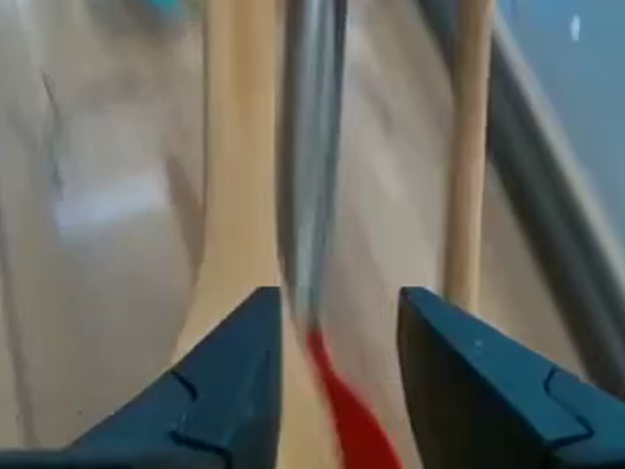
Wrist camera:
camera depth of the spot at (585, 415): 66 millimetres
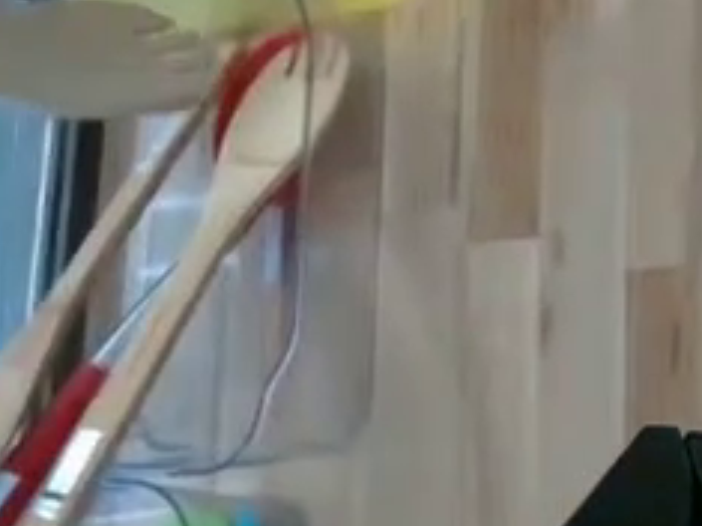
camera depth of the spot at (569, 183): 477 millimetres
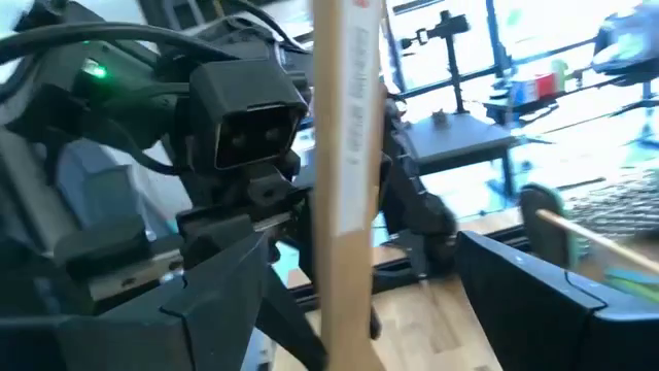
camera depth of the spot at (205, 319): 65 millimetres
